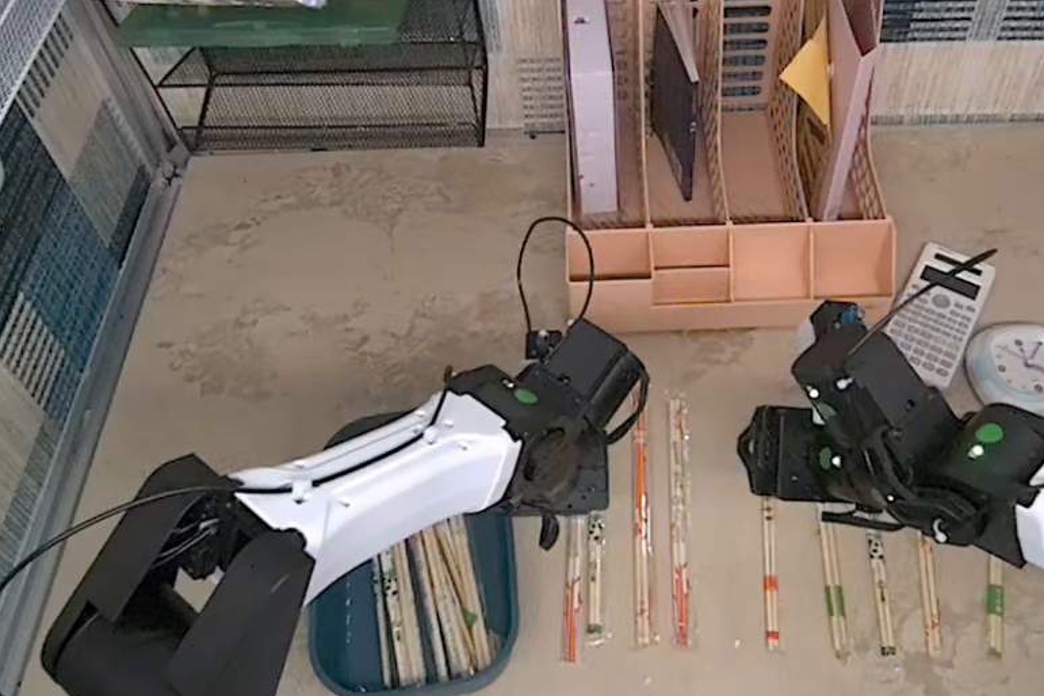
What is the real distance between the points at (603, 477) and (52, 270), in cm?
62.3
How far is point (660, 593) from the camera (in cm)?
88.6
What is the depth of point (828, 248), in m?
1.04
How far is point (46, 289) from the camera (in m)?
1.03
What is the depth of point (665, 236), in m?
1.02
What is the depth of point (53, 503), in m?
1.01
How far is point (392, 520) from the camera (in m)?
0.55
